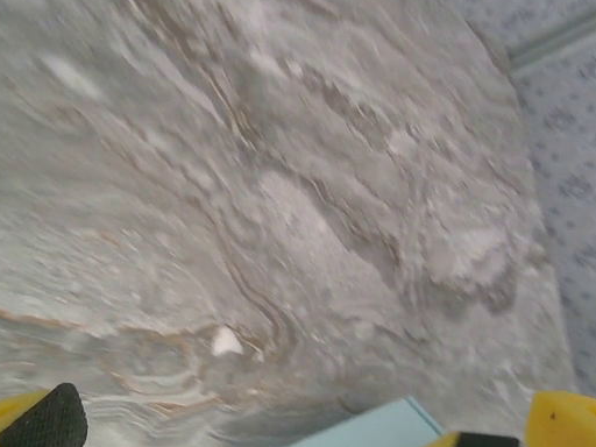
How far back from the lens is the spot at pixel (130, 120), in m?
Around 0.277 m.
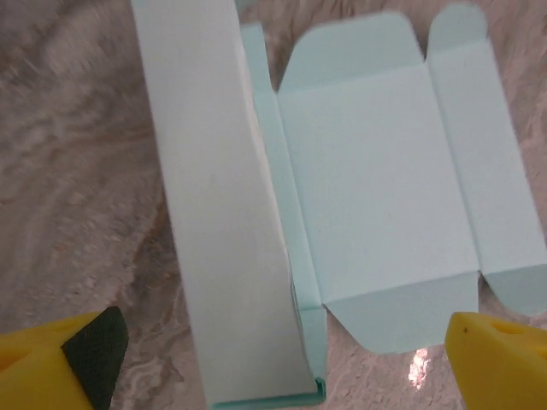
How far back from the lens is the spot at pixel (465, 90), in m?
Around 0.219 m.
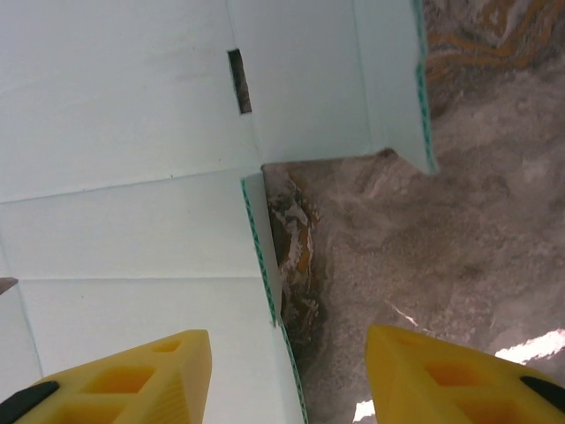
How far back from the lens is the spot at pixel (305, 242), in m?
Around 0.119 m.
